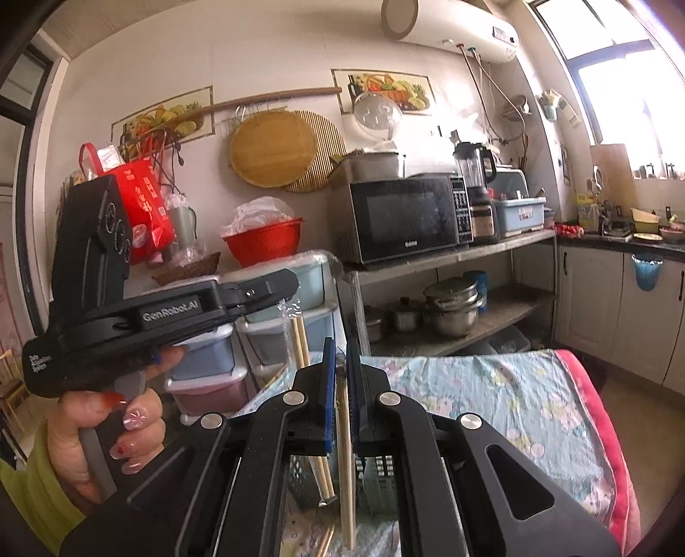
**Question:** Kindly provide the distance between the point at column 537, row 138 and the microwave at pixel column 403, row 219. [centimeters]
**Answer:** 130.4 centimetres

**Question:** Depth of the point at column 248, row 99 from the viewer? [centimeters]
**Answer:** 92.6 centimetres

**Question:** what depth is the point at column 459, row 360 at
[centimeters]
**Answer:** 59.1 centimetres

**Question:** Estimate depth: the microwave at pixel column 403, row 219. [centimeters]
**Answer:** 83.0 centimetres

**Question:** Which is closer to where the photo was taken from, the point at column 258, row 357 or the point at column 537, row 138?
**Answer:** the point at column 258, row 357

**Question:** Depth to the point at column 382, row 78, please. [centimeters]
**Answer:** 107.6 centimetres

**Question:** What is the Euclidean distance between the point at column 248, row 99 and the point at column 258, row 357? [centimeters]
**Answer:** 109.3 centimetres

